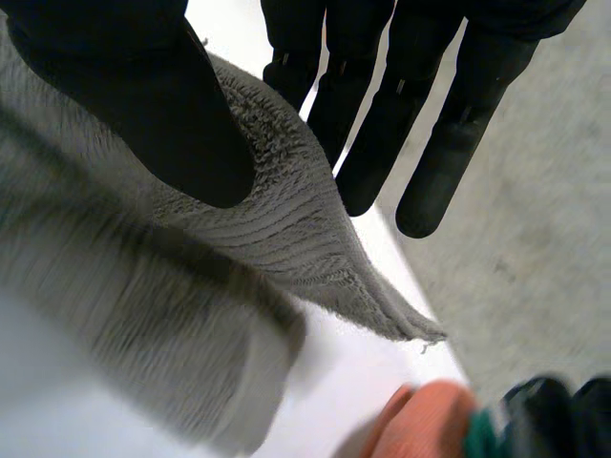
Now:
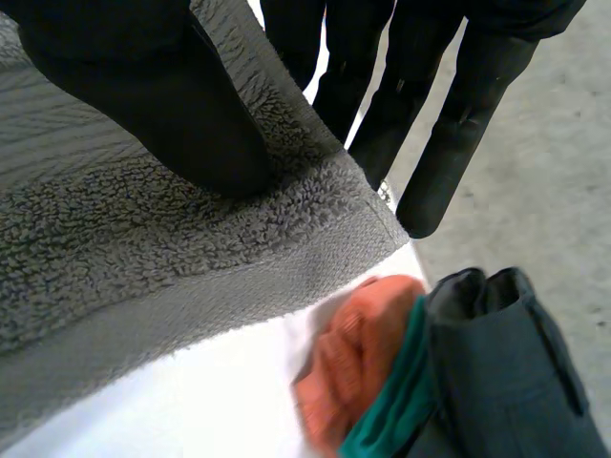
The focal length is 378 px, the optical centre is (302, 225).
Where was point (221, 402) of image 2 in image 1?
out of view
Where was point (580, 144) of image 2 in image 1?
out of view
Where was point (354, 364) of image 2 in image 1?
out of view
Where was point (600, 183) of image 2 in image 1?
out of view
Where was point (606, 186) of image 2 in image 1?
out of view
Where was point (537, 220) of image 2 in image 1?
[592, 294]
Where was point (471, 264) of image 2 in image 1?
[517, 351]
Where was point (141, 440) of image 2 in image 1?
out of view
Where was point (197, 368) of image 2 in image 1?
out of view
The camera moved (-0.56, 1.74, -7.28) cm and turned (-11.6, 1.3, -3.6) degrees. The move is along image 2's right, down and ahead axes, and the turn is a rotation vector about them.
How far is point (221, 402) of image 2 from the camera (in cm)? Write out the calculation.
In image 1: out of view, so can't triangulate
Estimated depth ≈ 19.9 cm
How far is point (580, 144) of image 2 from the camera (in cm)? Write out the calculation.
In image 1: out of view, so can't triangulate
Estimated depth ≈ 47.9 cm
